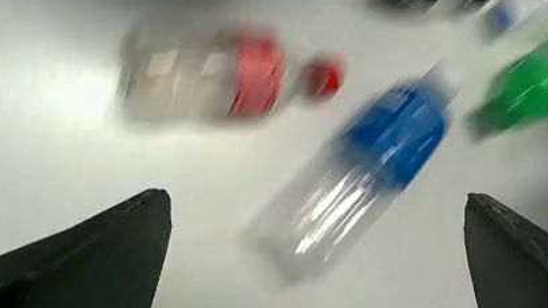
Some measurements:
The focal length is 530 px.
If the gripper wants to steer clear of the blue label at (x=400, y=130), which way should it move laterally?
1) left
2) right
1
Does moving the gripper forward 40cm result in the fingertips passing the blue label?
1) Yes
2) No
1
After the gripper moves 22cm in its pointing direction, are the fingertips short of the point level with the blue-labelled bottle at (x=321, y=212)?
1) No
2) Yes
1
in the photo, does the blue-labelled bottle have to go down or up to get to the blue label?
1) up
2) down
1
